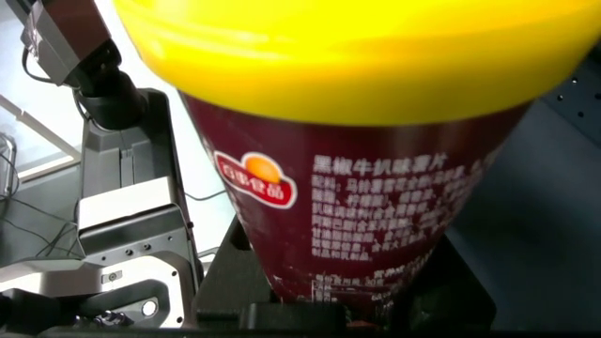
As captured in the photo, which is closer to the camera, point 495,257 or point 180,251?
point 495,257

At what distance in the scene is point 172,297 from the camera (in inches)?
15.51

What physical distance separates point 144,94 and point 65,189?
135.7cm

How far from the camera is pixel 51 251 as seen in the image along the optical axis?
4.455 feet

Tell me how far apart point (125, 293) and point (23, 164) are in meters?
1.791

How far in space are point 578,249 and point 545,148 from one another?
9.9 centimetres

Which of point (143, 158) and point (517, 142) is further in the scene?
point (143, 158)

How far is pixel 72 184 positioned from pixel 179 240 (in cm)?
145.3

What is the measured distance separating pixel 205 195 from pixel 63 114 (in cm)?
115.3

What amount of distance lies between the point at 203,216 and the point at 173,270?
929 millimetres

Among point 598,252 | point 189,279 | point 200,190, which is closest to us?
point 598,252

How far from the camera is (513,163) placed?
295mm

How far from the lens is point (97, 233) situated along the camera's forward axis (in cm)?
43.1

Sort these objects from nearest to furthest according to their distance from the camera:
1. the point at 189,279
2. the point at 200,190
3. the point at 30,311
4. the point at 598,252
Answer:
the point at 598,252
the point at 30,311
the point at 189,279
the point at 200,190

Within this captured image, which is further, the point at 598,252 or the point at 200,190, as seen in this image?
the point at 200,190

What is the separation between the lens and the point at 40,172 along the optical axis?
160.4cm

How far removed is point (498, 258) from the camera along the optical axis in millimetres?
258

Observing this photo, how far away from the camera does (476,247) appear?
26.6 cm

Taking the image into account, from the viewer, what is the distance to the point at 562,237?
0.256 metres

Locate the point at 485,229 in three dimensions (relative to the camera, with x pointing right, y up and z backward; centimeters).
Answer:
(16.6, -5.4, -27.0)

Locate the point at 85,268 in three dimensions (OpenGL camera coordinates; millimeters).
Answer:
(-284, -133, -411)

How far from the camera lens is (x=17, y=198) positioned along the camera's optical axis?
61.07 inches

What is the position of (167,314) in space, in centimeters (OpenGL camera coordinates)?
(-16.6, -18.6, -39.0)
